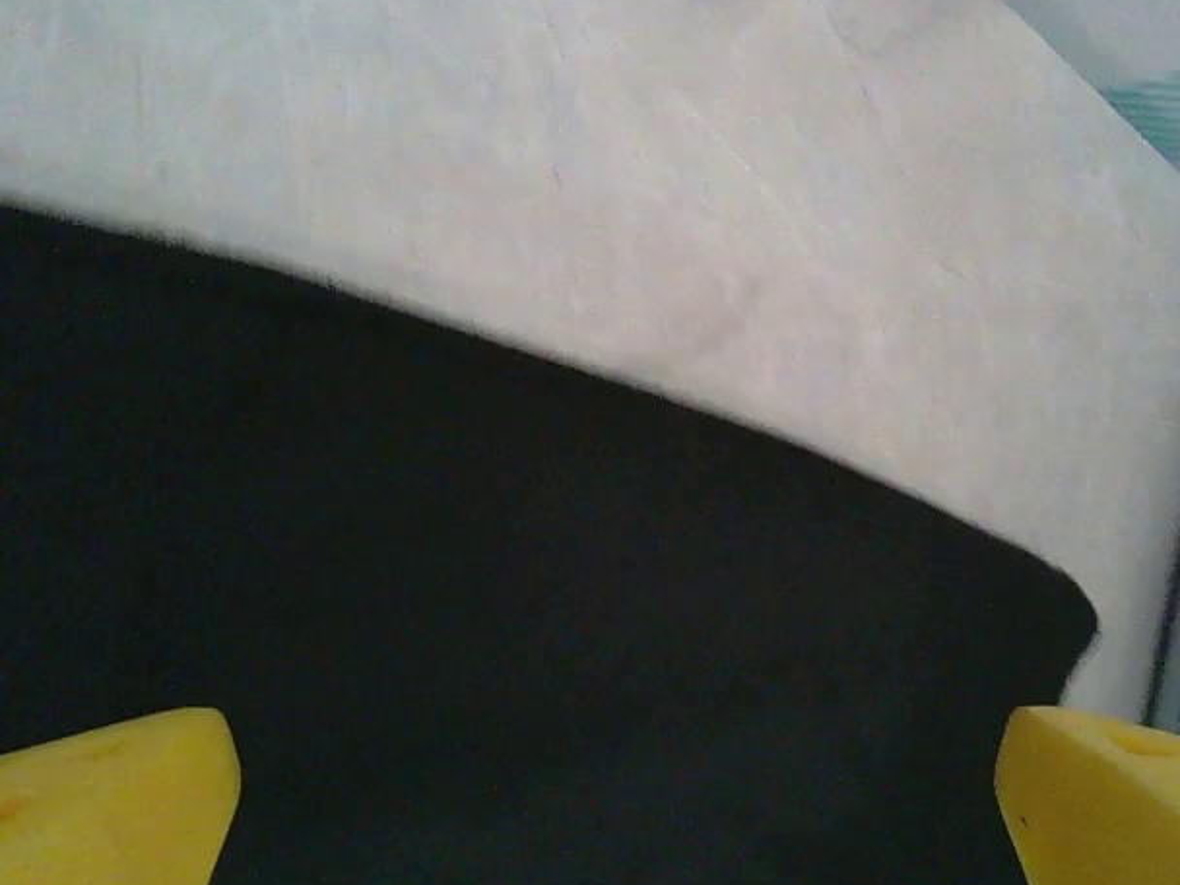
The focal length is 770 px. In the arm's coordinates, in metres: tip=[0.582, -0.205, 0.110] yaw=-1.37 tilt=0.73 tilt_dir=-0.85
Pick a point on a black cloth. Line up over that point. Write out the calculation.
Black cloth: pixel (554, 643)
Where the gripper would land: (382, 602)
Offset right in the image ≈ 0.040 m
Offset up in the image ≈ -0.017 m
Image right, in the arm's axes = (cos(yaw), sin(yaw)) = (cos(-1.37), sin(-1.37)) = (0.199, -0.980)
Image up, in the arm's axes = (-sin(yaw), cos(yaw)) = (0.980, 0.199)
Move = offset right × image right + offset up × image up = 0.040 × (0.199, -0.980) + (-0.017) × (0.980, 0.199) = (-0.009, -0.043) m
New position = tip + move = (0.582, -0.205) + (-0.009, -0.043) = (0.573, -0.248) m
Length of the move = √((-0.009)² + (-0.043)²) = 0.044 m
Lined up before moving (within 0.02 m)? 0.044 ≥ 0.02, so no
